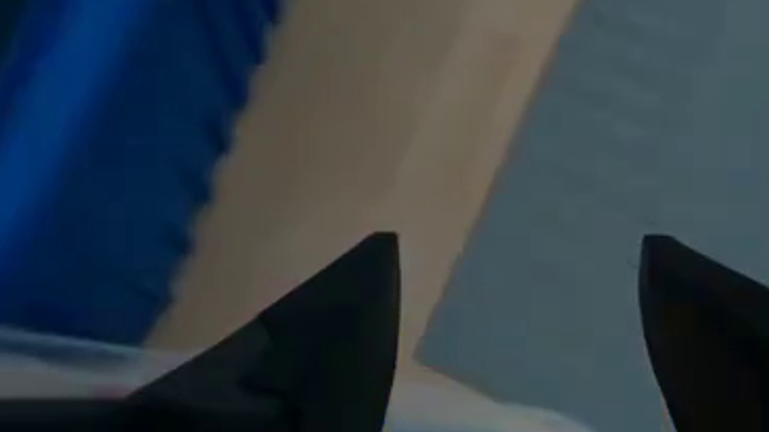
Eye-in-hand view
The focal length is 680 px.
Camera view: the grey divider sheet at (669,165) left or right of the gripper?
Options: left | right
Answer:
right
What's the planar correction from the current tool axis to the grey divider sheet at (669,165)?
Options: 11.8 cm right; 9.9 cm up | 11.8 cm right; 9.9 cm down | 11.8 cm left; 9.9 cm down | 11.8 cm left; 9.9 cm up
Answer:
11.8 cm right; 9.9 cm down
